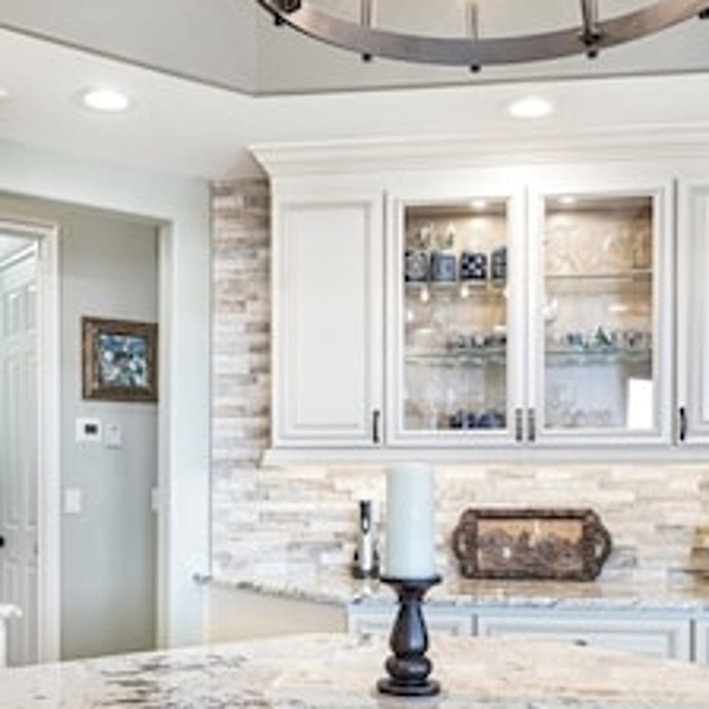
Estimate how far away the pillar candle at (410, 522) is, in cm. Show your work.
Edges: (410, 462), (410, 582)
Physical size: about 17.9 cm
Size in the image = 582 - 462 = 120 px
Focal length: about 1000 px
Depth = focal length * physical size / size in the image = 1000 * 17.9 / 120 = 149.2 cm
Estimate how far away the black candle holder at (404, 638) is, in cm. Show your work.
Edges: (408, 578), (408, 697)
Physical size: about 18.9 cm
Size in the image = 697 - 578 = 119 px
Depth = focal length * physical size / size in the image = 1000 * 18.9 / 119 = 158.8 cm
